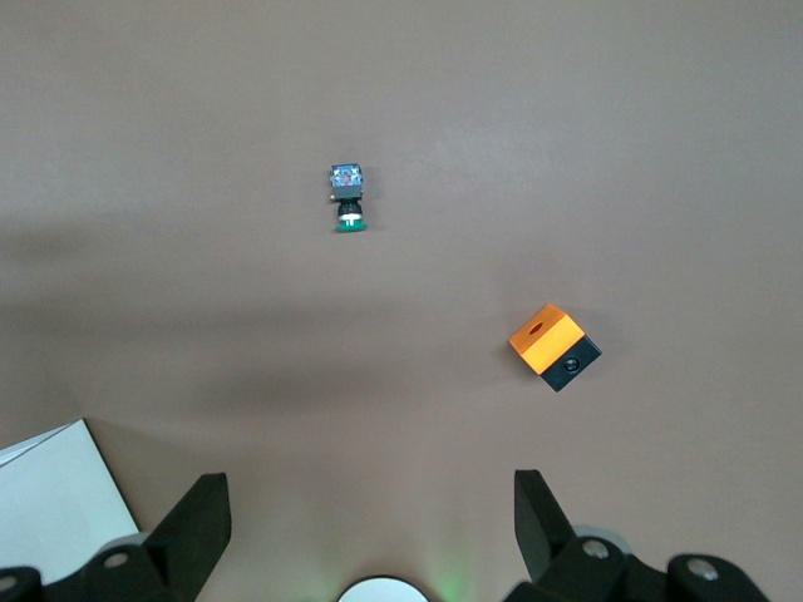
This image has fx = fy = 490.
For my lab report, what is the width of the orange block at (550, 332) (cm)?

7.0 cm

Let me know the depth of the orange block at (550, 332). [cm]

55.8 cm

